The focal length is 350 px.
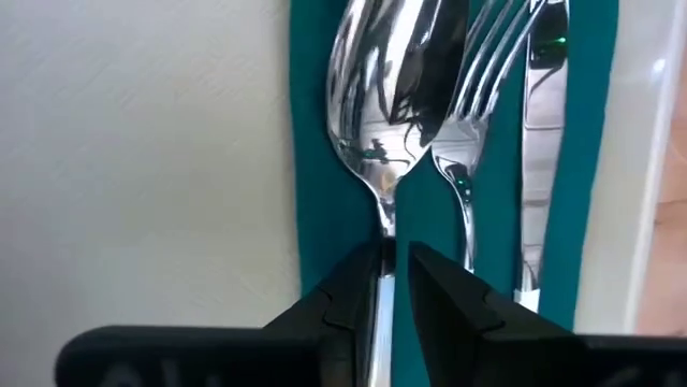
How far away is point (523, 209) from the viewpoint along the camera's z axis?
13.7 centimetres

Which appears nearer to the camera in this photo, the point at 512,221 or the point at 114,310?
the point at 114,310

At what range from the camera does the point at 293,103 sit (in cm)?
9.7

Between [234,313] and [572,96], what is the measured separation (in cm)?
14.7

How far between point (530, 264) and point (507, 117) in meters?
0.064

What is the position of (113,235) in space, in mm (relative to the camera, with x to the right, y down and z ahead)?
(-59, 10, 87)

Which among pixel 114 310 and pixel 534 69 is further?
pixel 534 69

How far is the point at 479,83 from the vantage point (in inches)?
4.40

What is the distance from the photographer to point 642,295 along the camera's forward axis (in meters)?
0.210

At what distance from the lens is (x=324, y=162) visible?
10.2 centimetres

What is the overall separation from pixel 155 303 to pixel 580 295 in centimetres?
18.4

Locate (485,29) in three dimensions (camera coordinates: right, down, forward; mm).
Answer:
(44, -53, 109)

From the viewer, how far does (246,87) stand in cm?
9.4

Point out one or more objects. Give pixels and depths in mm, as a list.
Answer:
- knife (542, 118): 131 mm
- dark green napkin (311, 161): 101 mm
- spoon (388, 97): 97 mm
- fork (488, 74): 113 mm

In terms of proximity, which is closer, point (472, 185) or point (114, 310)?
point (114, 310)

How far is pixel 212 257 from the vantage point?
0.323ft

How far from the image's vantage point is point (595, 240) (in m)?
0.165

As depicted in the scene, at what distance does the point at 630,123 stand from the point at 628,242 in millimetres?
65
